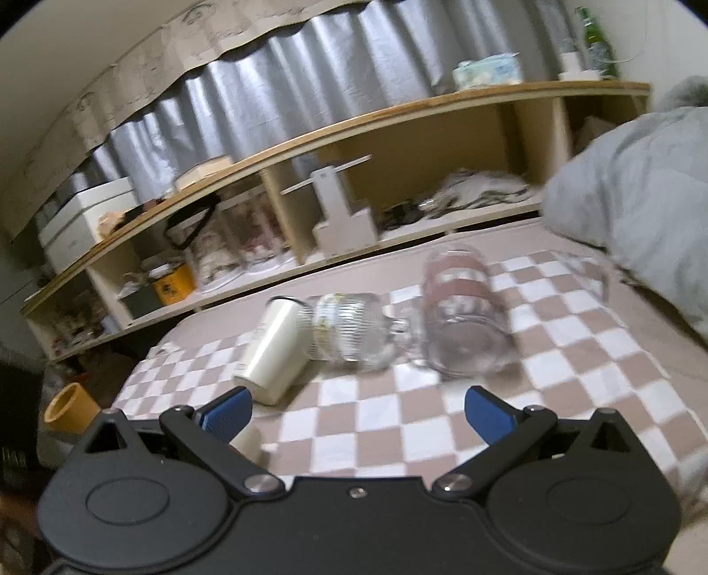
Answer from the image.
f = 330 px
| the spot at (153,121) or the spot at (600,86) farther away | spot at (153,121) |
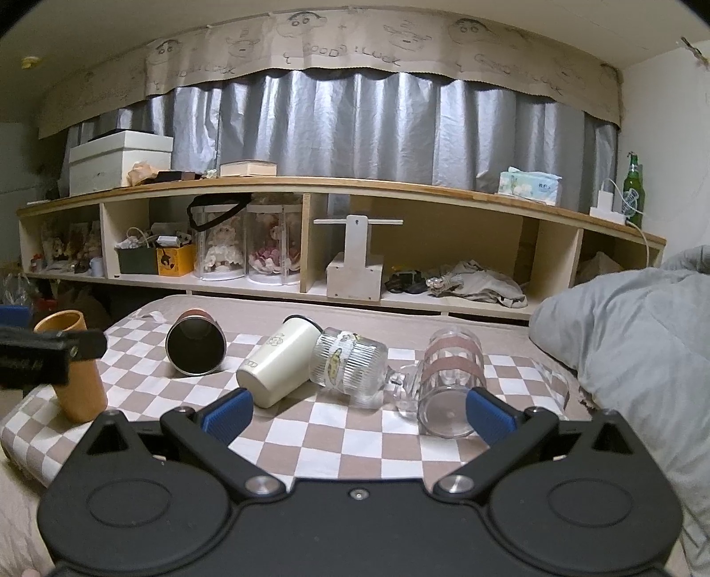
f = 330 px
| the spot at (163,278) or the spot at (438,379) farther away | spot at (163,278) |
